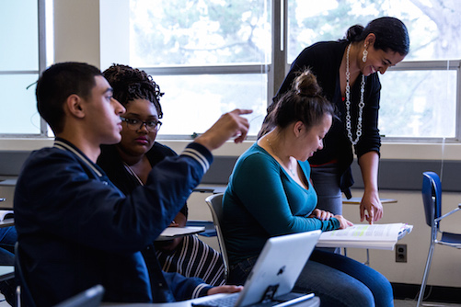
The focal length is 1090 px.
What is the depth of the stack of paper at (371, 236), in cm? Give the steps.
Edges: (320, 235), (410, 233)
True size ≈ 33.5 cm
Size in the image = √((410 − 320)² + (235 − 233)²) = 90 px
Distance from the camera = focal length × true size / size in the image = 1090 × 33.5 / 90 = 405.7 cm
